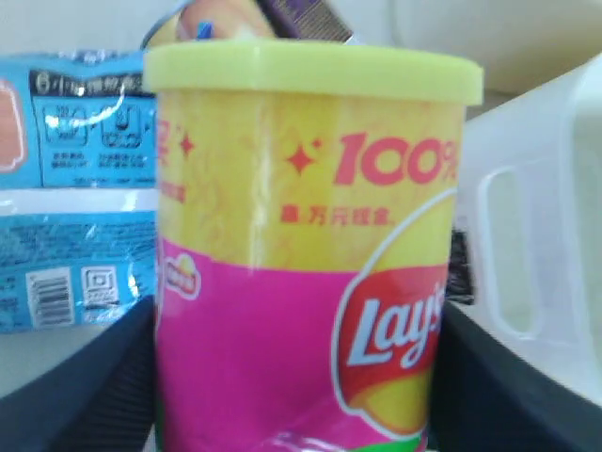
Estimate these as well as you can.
point 171,159 camera range ... 7.9 cm.
d(point 171,159, point 429,186) ... 4.4 cm.
point 166,273 → point 567,181 length ... 17.4 cm.
